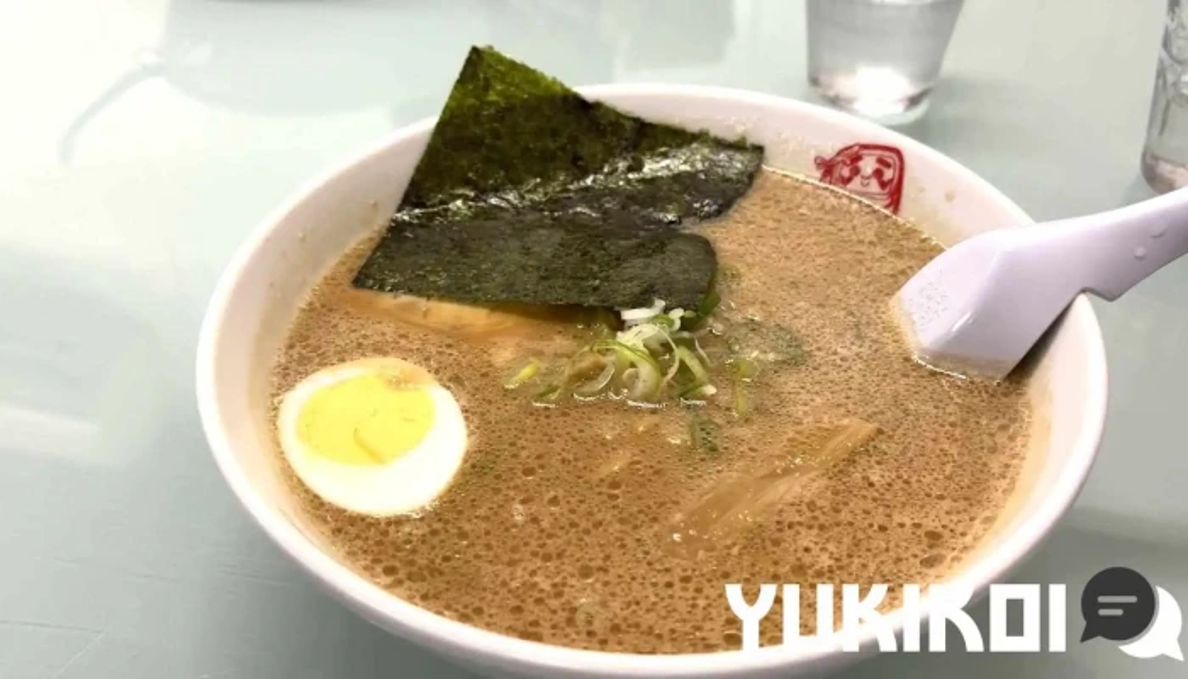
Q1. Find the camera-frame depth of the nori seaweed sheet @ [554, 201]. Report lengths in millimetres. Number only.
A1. 487

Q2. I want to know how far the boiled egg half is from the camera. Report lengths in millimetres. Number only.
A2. 403

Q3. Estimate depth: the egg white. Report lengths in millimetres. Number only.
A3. 395

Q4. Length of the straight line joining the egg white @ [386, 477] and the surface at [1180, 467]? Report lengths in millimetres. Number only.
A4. 205

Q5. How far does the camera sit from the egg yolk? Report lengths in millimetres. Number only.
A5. 408

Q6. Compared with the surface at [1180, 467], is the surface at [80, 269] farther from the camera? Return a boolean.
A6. true

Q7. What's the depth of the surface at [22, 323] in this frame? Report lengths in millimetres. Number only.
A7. 485

